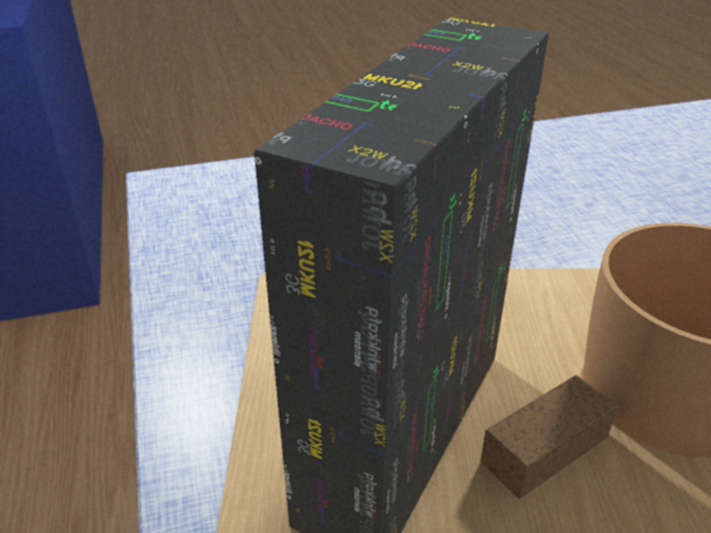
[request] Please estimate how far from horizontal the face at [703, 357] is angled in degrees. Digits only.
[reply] 89
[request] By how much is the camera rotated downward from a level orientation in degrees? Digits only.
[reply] 36
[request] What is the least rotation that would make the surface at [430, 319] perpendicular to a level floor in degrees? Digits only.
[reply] 0
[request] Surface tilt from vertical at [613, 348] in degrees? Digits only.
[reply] 3
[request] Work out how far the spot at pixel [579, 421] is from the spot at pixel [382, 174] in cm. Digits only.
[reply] 27.4
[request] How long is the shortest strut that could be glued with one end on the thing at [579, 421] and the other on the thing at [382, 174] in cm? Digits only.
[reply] 2.4
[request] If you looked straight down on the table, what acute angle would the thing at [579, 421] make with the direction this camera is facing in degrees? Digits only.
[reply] 55
